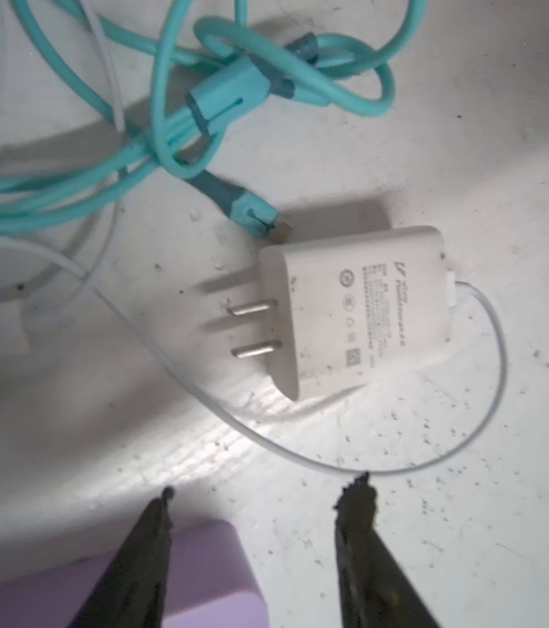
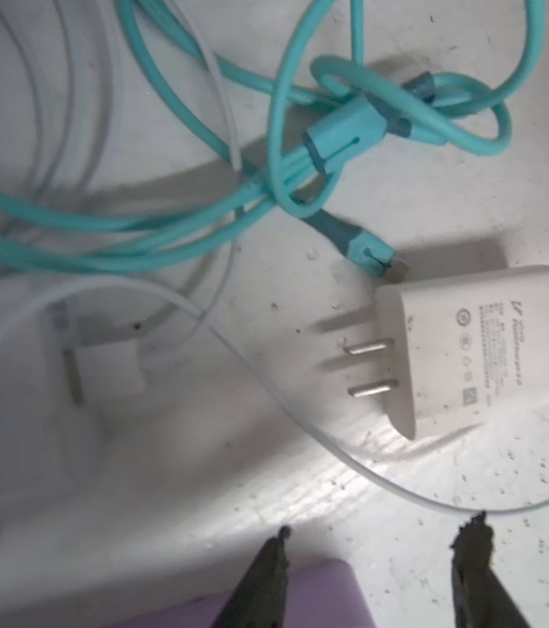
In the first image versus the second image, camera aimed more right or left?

Right.

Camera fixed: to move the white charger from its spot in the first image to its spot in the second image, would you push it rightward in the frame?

Yes.

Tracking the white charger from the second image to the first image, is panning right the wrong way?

Yes.

